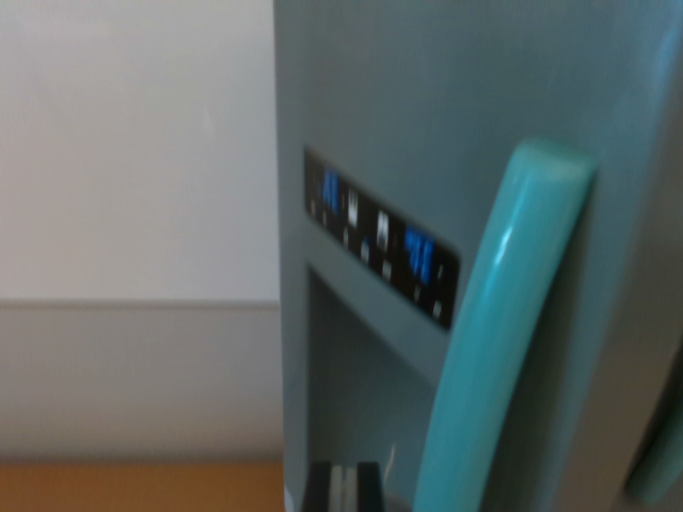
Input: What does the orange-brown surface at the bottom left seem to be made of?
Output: Wood or a wood-like material
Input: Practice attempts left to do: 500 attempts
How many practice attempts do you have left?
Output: 500 attempts
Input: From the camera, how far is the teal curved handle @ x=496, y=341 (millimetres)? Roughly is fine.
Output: 171 millimetres
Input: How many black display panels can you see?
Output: I can see one black display panel.
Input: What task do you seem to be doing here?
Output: I seem to be approaching a fridge, perhaps to open its door.
